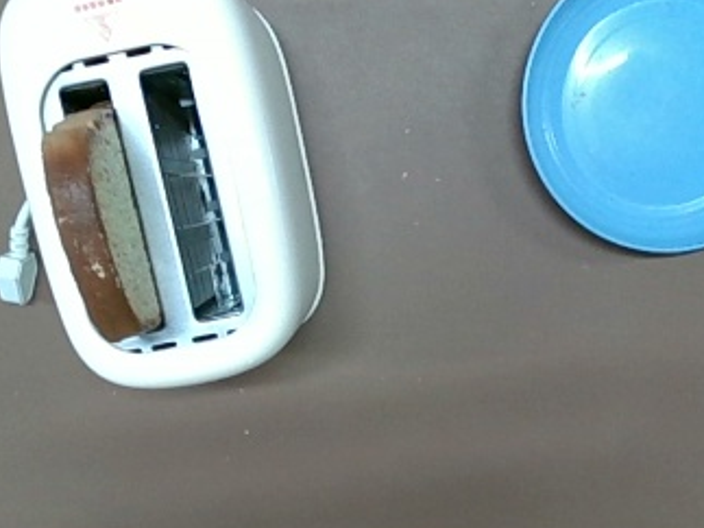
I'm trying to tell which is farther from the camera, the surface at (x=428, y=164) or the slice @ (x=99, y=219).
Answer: The surface at (x=428, y=164).
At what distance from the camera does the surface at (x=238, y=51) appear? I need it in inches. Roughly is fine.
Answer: 17 inches.
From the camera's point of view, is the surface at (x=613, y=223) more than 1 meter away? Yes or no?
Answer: No.
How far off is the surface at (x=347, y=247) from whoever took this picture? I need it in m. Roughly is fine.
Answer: 0.59 meters.
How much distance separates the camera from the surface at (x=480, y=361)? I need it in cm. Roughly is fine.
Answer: 60 centimeters.
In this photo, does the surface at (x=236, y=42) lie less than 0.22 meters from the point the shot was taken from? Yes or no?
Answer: No.
